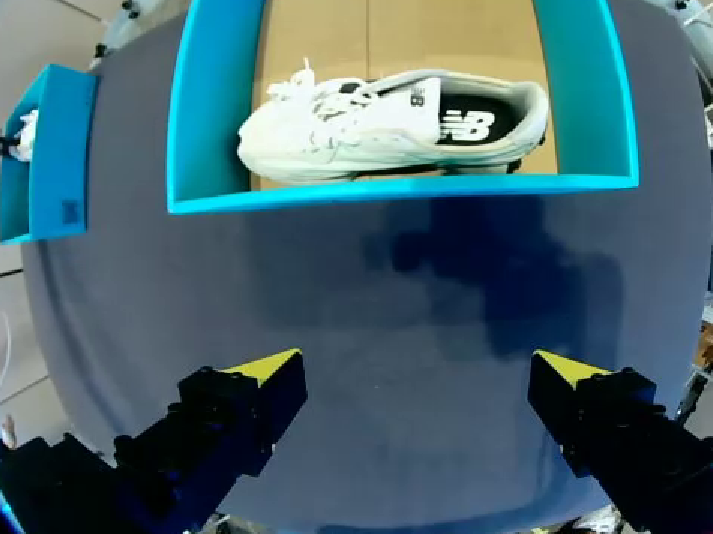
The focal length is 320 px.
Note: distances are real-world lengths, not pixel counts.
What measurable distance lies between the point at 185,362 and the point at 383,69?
0.490 metres

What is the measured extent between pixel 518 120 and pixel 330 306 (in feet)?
0.913

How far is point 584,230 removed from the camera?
294 millimetres

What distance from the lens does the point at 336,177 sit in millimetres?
267

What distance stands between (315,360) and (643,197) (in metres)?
0.469

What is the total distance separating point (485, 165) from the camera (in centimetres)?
22.9

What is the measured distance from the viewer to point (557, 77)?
243 millimetres

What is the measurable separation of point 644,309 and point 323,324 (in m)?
0.429

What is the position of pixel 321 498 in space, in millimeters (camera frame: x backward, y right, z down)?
(-444, -82, 404)

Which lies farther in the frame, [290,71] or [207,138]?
[290,71]

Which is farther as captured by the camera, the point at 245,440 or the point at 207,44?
the point at 207,44

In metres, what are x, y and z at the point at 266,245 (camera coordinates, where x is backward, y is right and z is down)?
(-0.365, -0.107, -0.024)

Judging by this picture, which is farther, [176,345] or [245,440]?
[176,345]

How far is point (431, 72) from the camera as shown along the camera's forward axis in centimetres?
20.1

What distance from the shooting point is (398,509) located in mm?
422

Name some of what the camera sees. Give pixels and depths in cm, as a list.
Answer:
- white sneaker (385, 122): 21.4 cm

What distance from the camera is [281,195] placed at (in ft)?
0.667

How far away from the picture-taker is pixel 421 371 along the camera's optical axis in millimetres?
361
